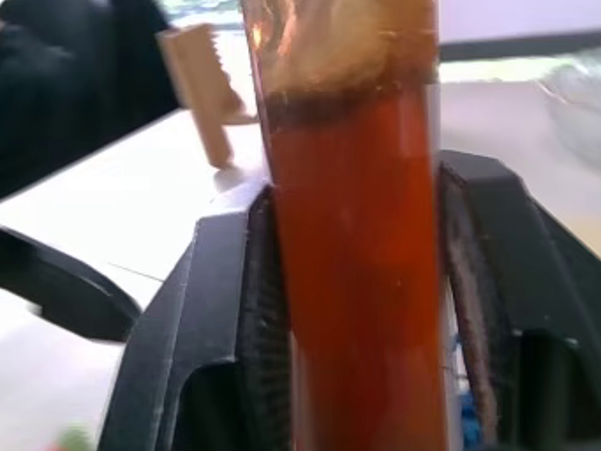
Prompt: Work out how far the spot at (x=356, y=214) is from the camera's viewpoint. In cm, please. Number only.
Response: 8.9

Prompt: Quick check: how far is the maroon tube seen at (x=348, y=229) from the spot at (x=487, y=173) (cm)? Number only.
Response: 2.1

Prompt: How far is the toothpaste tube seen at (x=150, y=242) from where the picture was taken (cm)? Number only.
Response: Can't see any toothpaste tube.

